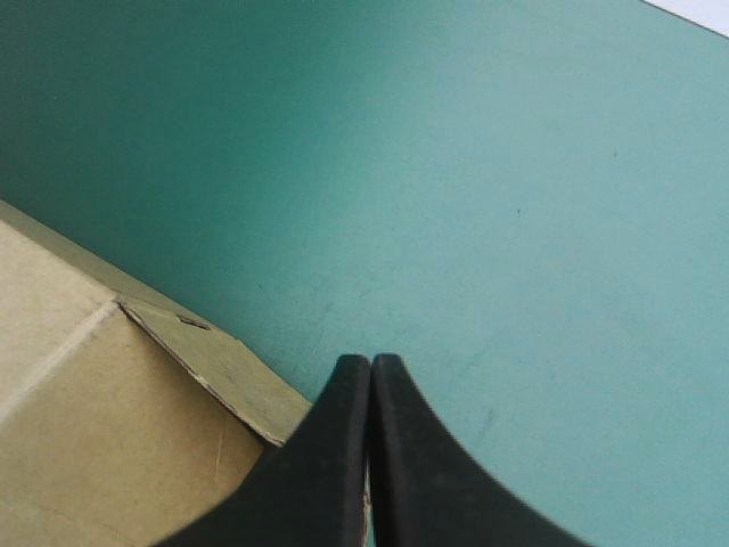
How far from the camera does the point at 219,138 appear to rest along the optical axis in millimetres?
414

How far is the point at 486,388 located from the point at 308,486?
1.053 ft

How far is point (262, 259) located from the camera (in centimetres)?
39.3

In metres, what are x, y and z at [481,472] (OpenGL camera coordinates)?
(0.016, -0.031, -0.077)

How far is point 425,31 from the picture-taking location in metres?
0.443

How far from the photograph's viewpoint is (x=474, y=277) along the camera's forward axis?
393 millimetres

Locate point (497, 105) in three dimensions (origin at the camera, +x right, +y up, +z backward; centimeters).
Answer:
(10.1, 10.7, -42.8)

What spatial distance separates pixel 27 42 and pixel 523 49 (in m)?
0.378

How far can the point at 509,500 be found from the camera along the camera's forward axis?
7.0 cm

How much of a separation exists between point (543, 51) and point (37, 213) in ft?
1.290

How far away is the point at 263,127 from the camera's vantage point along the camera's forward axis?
0.418 meters

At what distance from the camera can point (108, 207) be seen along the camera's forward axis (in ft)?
1.309

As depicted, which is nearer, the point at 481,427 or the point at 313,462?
the point at 313,462

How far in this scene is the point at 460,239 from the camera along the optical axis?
0.400 meters

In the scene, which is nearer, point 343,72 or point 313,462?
point 313,462

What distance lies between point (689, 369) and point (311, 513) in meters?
0.390

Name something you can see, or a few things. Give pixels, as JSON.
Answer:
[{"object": "brown box", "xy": [91, 423]}]
